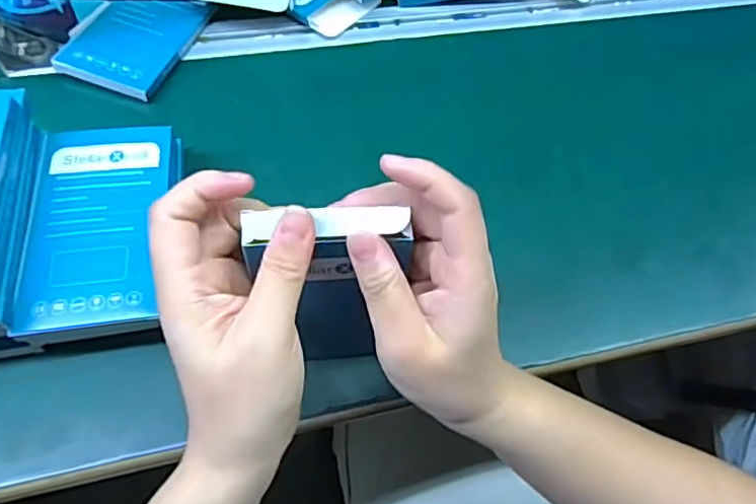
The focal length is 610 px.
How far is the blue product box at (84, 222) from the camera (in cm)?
37.7
